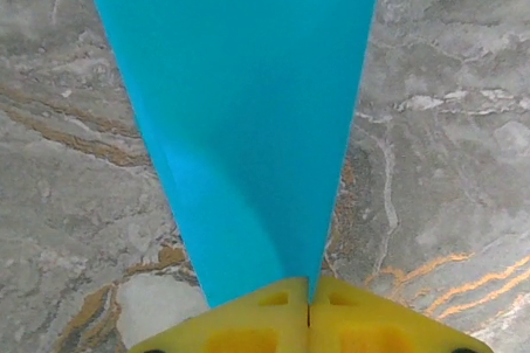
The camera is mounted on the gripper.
- Camera frame question: should the TCP go up or down to point at the paper at pixel (235, 50)? Answer in JSON.
- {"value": "up"}
- Does the paper at pixel (235, 50) sit on the left-hand side of the gripper in this picture? Answer in JSON.
- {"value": true}
- Teleop check — nudging the hand 70 mm forward, would it still be short of the paper at pixel (235, 50)? Answer in JSON.
- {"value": false}
